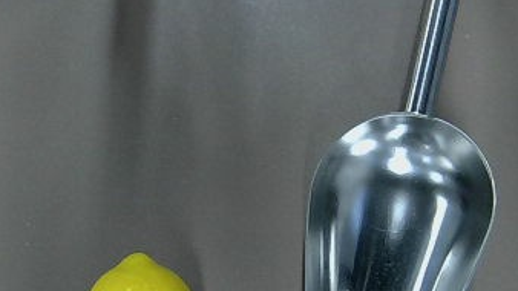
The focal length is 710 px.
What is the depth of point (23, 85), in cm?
44.5
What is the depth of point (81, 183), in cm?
43.4
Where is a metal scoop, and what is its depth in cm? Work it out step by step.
Position in the image: (402, 202)
Edges: (342, 137), (494, 191)
Apparent size = √((494 - 342)² + (191 - 137)²) = 161 px
Physical size ≈ 8.4 cm
Distance = focal length · physical size / apparent size = 710 · 8.4 / 161 = 37.0 cm
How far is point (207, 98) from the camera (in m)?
0.43
